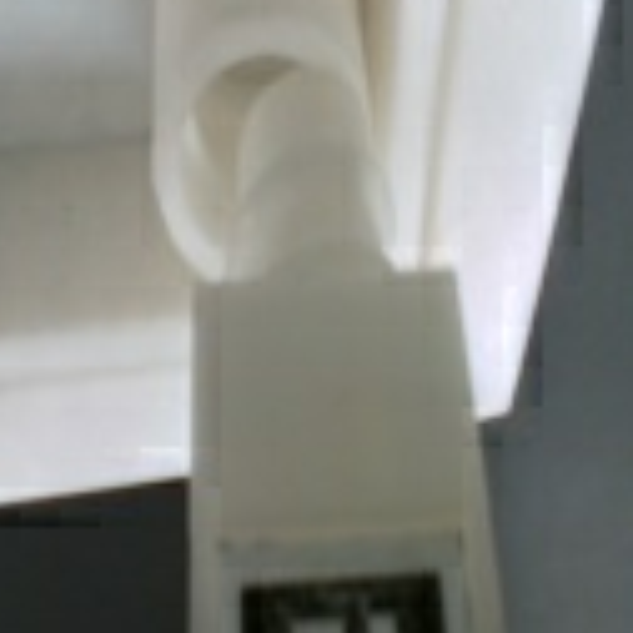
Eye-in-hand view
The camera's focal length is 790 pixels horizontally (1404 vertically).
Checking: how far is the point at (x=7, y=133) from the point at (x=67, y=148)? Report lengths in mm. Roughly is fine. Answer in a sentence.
My estimate is 11 millimeters.
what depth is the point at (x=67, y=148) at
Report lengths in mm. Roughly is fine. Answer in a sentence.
It's roughly 149 millimeters from the lens.
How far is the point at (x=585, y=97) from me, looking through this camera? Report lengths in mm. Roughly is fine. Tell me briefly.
Somewhere near 162 millimeters.
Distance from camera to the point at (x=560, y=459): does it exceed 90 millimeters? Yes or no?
Yes.
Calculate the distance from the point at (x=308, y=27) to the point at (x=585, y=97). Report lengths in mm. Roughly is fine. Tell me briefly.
approx 73 millimeters
